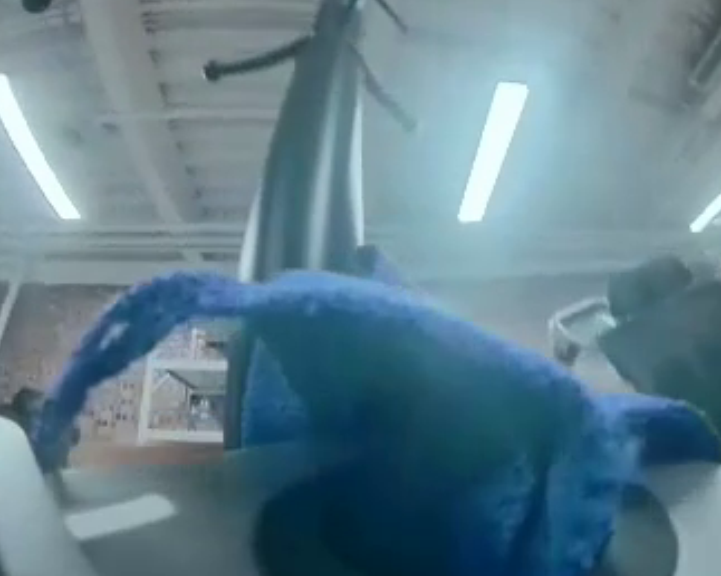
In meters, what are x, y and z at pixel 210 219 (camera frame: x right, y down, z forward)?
(-1.516, -0.637, 3.436)

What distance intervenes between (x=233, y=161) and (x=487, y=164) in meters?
2.098

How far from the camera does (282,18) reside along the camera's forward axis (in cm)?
180.1

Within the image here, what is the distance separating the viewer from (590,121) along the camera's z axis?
2.033m

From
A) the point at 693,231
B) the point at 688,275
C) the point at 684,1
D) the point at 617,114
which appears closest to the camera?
the point at 688,275

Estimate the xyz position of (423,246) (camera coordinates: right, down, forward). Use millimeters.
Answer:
(582, -391, 3188)

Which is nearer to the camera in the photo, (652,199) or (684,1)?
(684,1)

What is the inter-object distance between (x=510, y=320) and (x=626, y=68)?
8.189 ft

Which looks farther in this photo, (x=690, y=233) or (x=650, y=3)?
(x=690, y=233)

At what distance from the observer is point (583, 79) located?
193.6cm

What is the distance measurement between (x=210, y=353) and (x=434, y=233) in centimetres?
217.8

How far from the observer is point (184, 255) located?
3.277m

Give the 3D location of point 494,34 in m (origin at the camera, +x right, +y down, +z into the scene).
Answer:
(0.790, -1.714, 1.766)

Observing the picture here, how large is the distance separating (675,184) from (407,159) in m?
3.087

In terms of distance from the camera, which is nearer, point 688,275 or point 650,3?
point 688,275

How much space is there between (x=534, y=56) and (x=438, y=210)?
1.788m

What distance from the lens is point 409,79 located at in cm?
213.3

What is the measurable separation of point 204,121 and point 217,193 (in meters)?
0.764

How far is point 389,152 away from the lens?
2.727 metres

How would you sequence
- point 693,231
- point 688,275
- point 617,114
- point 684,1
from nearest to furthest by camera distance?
1. point 688,275
2. point 684,1
3. point 617,114
4. point 693,231

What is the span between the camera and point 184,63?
2.050 meters

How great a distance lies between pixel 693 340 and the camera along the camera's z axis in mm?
755

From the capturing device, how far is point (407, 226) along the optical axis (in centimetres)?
300.0
